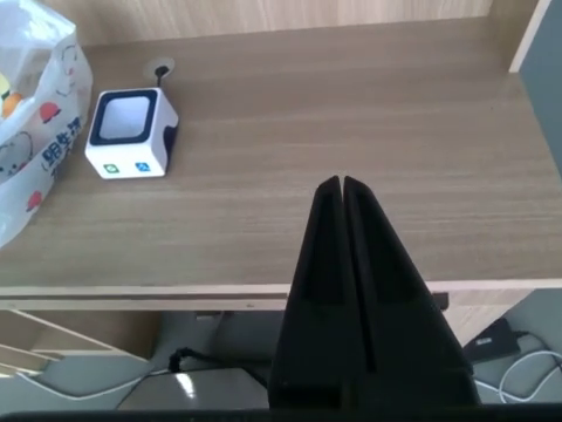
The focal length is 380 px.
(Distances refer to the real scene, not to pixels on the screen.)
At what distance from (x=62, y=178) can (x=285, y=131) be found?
0.317 meters

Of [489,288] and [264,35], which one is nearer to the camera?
[489,288]

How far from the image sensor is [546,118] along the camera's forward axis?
134.9 centimetres

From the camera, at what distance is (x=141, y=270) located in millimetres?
460

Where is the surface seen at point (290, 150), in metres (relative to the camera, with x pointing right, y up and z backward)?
(0.014, 0.082, -0.523)

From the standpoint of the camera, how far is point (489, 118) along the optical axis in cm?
50.4

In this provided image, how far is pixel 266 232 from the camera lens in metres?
0.462

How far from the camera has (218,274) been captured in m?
0.442

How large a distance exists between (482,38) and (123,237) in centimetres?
60.8

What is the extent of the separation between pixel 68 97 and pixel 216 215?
11.54 inches

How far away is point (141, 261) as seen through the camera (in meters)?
0.466

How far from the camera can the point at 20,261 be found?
1.615 ft

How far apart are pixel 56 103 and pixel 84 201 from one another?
0.147 metres

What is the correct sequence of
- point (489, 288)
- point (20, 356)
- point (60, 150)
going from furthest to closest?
point (20, 356) > point (60, 150) > point (489, 288)

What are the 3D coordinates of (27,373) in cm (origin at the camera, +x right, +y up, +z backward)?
(-71.0, -45.6, -112.3)

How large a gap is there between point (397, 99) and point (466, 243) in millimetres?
239

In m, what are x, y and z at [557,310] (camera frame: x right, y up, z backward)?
(0.778, -0.279, -1.020)

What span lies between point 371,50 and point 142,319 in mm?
936

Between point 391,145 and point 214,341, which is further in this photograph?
point 214,341

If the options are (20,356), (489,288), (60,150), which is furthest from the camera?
(20,356)

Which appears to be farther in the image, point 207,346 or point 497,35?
point 207,346

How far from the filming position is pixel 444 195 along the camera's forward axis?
45.3cm

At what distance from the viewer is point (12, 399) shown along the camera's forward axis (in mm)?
1094
